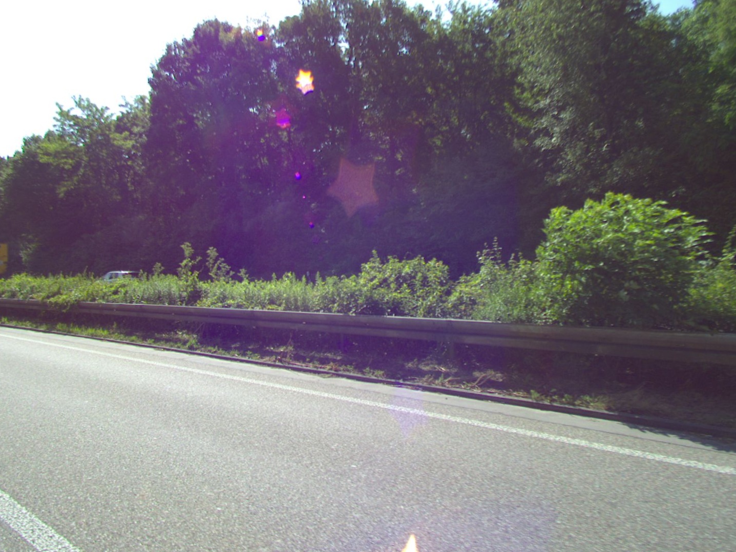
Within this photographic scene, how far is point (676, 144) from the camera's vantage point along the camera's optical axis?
23.5 meters

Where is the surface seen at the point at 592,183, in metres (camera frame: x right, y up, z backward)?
(8.95, 3.65, -21.48)

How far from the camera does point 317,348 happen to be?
9.04 meters

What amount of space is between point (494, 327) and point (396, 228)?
71.2 feet

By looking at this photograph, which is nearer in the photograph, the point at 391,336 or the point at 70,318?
the point at 391,336

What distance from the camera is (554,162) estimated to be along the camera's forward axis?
23.9m

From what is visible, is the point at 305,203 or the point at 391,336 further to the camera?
the point at 305,203

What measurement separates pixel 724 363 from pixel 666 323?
23.1 inches

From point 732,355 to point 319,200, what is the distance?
31.6 m

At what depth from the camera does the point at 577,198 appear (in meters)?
22.1

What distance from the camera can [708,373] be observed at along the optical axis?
5865 mm

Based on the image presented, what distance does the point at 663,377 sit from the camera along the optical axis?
6141mm

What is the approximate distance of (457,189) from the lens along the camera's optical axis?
84.6 ft

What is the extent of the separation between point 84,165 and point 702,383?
5810cm

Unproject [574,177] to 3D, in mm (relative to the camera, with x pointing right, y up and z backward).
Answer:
(8196, 3842, -21257)

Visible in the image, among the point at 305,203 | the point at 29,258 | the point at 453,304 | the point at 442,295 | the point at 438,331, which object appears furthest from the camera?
the point at 29,258

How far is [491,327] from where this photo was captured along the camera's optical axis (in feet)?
21.7

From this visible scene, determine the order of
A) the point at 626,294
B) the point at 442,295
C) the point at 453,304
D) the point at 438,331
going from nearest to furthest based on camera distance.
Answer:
the point at 626,294
the point at 438,331
the point at 453,304
the point at 442,295

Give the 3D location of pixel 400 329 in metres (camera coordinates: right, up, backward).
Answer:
(0.47, -0.76, -7.52)

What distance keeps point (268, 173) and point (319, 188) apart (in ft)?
19.2

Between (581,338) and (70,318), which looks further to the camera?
(70,318)

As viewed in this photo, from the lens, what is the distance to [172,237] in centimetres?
4059

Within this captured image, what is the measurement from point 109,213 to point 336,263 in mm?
34633
